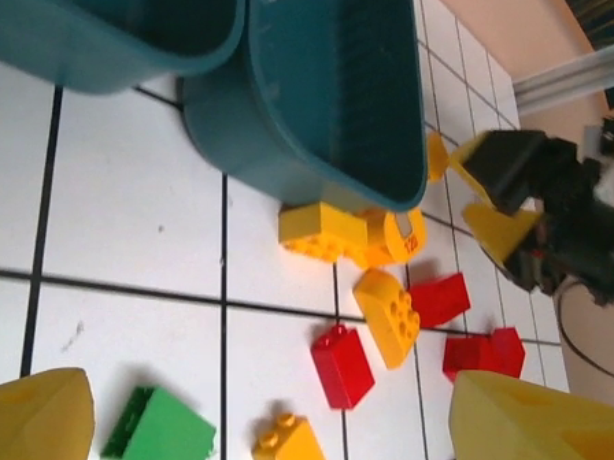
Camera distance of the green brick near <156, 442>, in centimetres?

21.5cm from the camera.

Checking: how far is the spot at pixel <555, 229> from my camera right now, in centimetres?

Roughly 37.8cm.

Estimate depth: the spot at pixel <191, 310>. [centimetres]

Roughly 26.0cm.

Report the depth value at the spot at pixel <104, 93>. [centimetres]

22.9cm, roughly.

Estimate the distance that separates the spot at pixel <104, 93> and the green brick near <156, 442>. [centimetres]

Close to 14.8cm.

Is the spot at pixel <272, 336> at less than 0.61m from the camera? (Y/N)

Y

